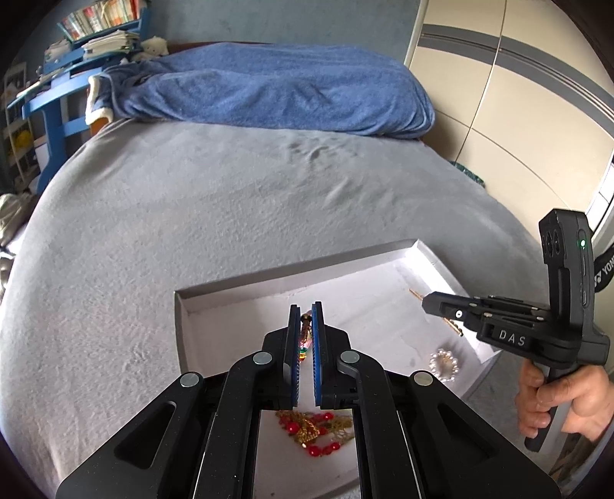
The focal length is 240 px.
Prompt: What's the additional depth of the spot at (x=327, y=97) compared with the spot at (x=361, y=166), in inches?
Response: 8.2 inches

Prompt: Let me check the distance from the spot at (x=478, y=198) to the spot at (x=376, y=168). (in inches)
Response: 14.5 inches

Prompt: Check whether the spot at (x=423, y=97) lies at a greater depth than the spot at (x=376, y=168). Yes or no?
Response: yes

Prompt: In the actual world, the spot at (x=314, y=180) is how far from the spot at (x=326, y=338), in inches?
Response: 15.2 inches

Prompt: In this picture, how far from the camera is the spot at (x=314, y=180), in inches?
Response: 16.9 inches

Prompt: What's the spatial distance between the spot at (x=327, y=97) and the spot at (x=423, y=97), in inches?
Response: 17.5 inches

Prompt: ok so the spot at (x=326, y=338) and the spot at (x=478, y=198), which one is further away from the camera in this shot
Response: the spot at (x=478, y=198)

